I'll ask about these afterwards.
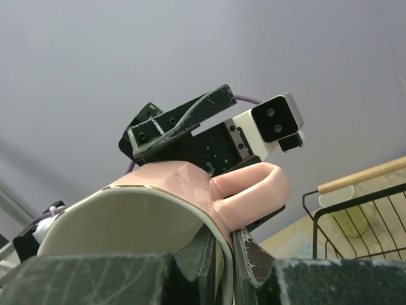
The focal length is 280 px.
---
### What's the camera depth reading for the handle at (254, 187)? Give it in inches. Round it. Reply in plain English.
Approximately 5 inches.

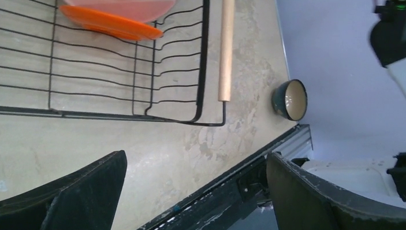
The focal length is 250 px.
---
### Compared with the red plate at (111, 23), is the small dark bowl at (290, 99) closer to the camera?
no

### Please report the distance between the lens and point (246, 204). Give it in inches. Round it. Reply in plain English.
I'd say 26 inches.

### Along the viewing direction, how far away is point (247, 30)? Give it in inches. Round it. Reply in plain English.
The camera is 27 inches from point (247, 30).

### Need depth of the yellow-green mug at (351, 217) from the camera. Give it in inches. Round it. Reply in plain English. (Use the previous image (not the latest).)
Roughly 22 inches from the viewpoint.

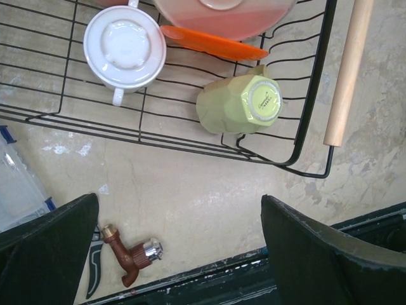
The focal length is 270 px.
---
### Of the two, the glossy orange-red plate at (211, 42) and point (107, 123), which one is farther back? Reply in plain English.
My answer is point (107, 123).

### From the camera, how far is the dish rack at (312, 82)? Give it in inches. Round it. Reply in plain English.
It's about 13 inches away.

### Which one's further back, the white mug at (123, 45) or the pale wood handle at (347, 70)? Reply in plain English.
The white mug is the more distant one.

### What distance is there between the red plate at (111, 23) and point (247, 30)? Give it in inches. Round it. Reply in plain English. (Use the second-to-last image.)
approx 18 inches

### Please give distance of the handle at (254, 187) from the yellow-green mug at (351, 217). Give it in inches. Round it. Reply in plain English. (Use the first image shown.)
It's about 21 inches.

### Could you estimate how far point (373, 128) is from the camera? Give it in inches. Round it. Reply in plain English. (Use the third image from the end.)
It's roughly 28 inches from the lens.

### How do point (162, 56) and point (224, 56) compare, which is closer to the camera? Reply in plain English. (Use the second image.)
Closer: point (224, 56)

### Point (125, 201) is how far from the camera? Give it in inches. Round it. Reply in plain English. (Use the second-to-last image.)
Roughly 19 inches.

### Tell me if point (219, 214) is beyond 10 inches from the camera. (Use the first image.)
no

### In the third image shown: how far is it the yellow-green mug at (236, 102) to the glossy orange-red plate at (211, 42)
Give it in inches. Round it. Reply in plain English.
About 3 inches, straight-line.

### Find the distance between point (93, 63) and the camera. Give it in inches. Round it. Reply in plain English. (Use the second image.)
About 17 inches from the camera.

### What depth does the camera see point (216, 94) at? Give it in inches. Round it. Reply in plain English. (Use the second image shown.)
I'd say 24 inches.

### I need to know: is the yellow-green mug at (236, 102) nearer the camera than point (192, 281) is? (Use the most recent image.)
yes

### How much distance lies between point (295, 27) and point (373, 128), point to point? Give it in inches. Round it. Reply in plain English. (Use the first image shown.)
That's roughly 14 inches.

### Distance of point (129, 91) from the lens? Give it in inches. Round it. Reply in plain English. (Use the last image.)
15 inches from the camera.

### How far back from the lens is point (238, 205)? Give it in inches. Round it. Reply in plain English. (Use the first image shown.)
Roughly 5 inches from the viewpoint.

